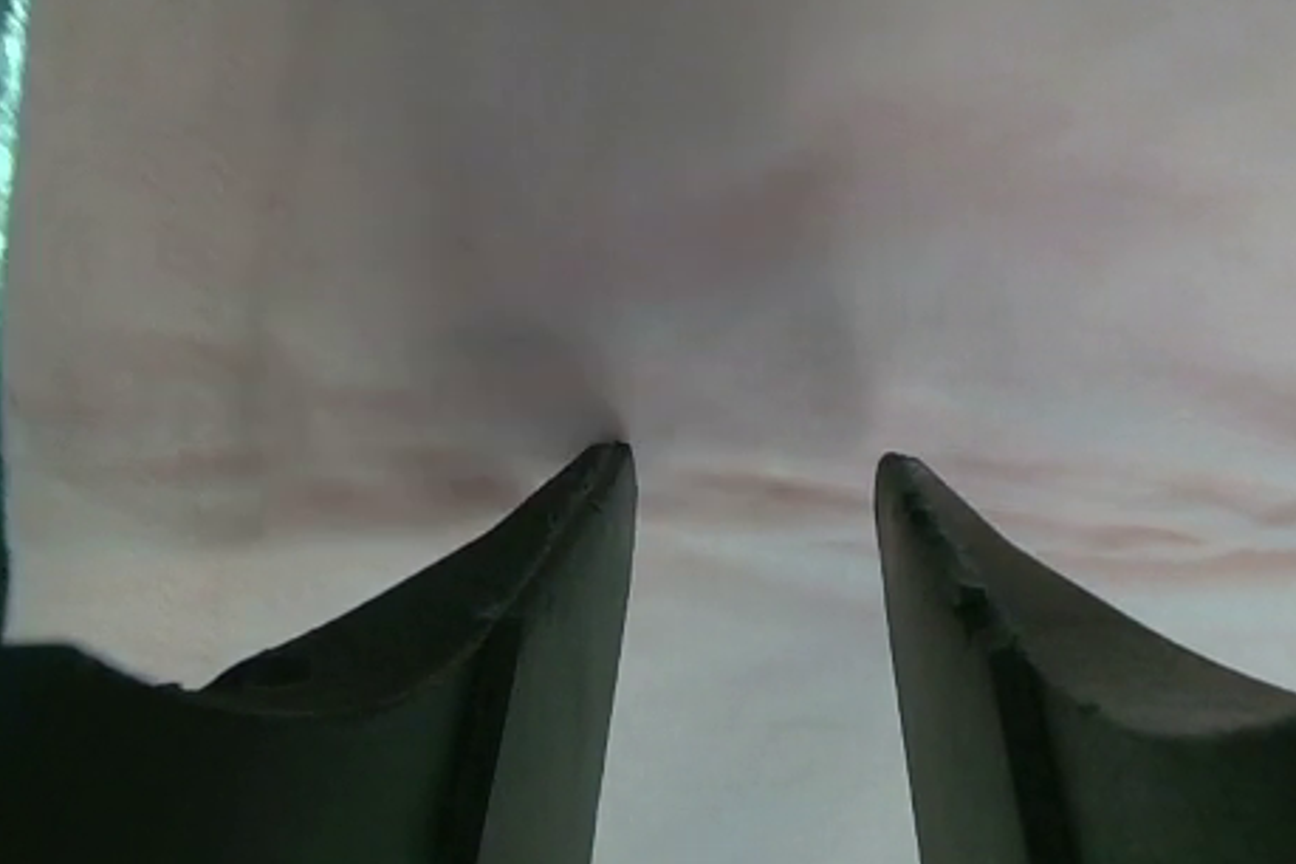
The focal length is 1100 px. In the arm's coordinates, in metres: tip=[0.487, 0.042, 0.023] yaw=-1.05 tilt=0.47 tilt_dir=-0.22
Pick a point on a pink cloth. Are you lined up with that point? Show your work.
Pink cloth: pixel (560, 46)
Spot straight below the gripper: (743, 458)
Gap right in the image: about -0.020 m
Gap up in the image: about 0.058 m
Image right, in the arm's axes = (cos(yaw), sin(yaw)) = (cos(-1.05), sin(-1.05)) = (0.498, -0.867)
Image up, in the arm's axes = (-sin(yaw), cos(yaw)) = (0.867, 0.498)
Move = gap right * image right + gap up * image up = -0.020 * (0.498, -0.867) + 0.058 * (0.867, 0.498) = (0.040, 0.046) m
Target = tip + move = (0.487, 0.042) + (0.040, 0.046) = (0.527, 0.088) m
Distance to move = sqrt(0.040^2 + 0.046^2) = 0.061 m
Lined up (within 0.02 m)? 0.061 >= 0.02, so no
